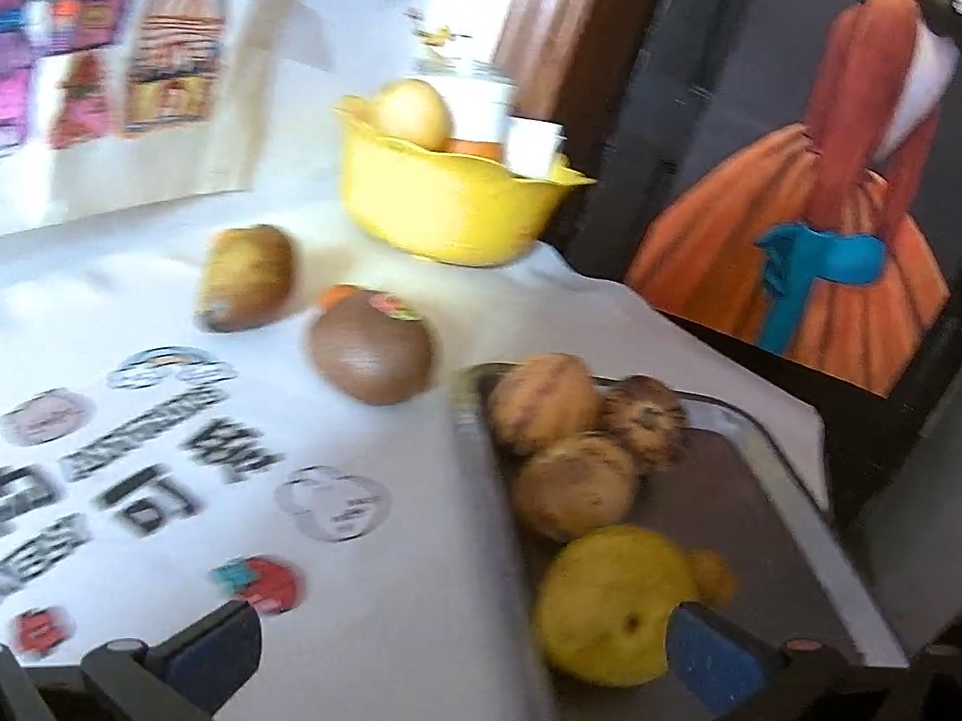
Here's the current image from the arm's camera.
Depth estimate for the large yellow pear located at [612, 591], please.
[A] 18.5 centimetres [B] 9.5 centimetres
A
Work out how far the metal tray located at [731, 495] is from the camera's viewpoint.
[A] 64.0 centimetres [B] 33.4 centimetres
B
What distance is the yellow bowl located at [455, 208] from the camera at?
[A] 194.7 centimetres [B] 72.0 centimetres [C] 43.8 centimetres [D] 118.4 centimetres
C
Estimate how far from the lens the brown kiwi located at [369, 344] is.
[A] 28.7 centimetres [B] 42.3 centimetres
A
Grasp planning: width of the brown kiwi located at [369, 344]?
[A] 3.8 centimetres [B] 6.0 centimetres
B
